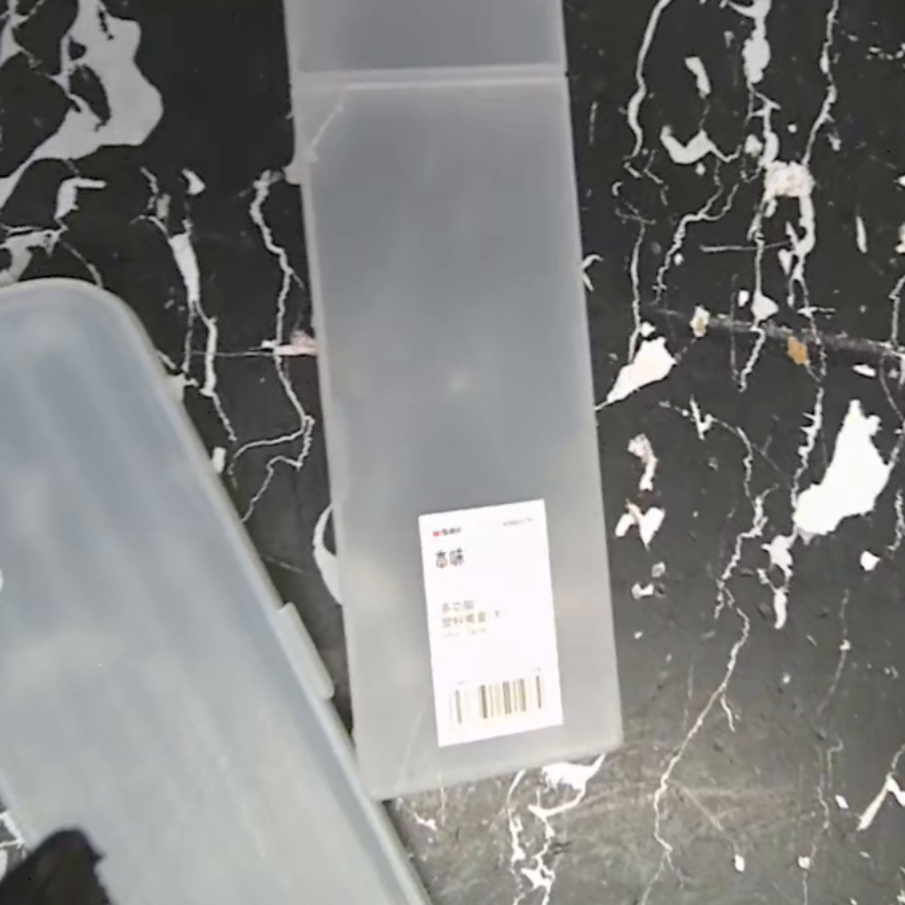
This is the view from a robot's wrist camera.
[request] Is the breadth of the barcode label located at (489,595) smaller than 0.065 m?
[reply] Yes.
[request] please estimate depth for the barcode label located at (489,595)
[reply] 0.229 m.
